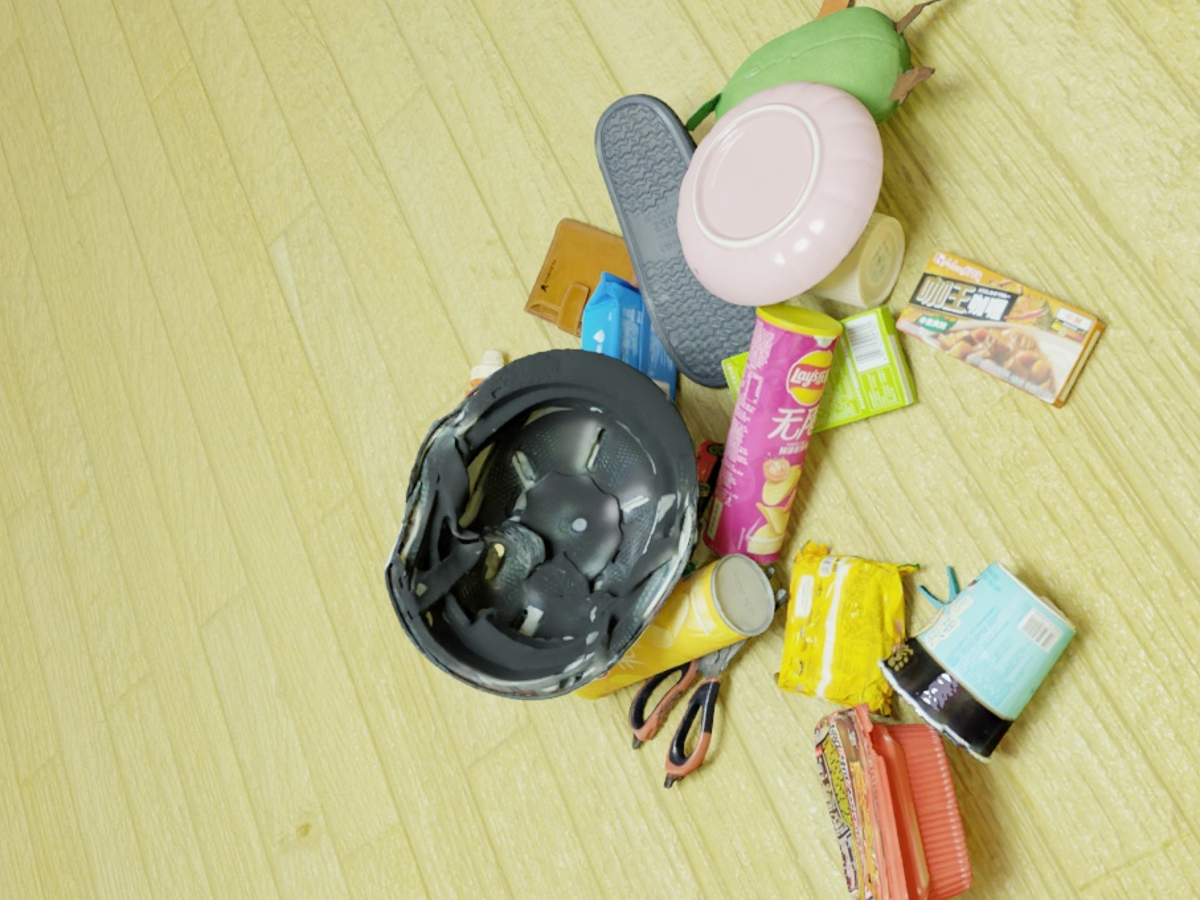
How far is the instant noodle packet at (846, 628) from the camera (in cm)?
99.6
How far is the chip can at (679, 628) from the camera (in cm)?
104.2
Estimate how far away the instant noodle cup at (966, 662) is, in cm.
90.9
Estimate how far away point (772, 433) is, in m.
0.975
